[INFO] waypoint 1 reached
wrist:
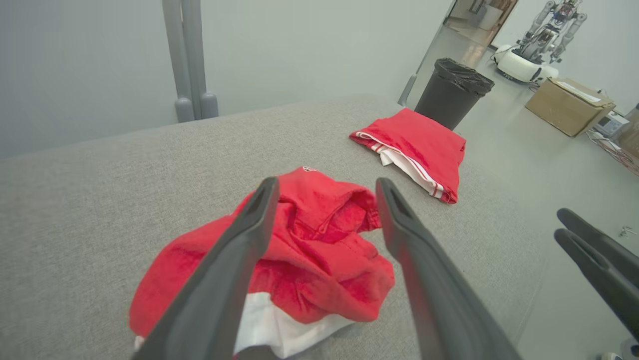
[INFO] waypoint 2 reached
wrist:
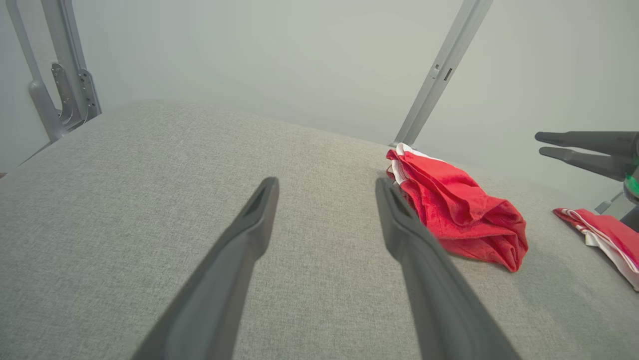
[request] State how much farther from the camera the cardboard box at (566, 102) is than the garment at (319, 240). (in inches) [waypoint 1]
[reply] approximately 63.5 inches
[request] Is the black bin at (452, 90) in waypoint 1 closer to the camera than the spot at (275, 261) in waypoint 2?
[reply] no
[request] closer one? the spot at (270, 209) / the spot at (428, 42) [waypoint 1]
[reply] the spot at (270, 209)
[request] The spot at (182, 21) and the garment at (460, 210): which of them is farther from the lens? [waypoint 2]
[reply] the spot at (182, 21)
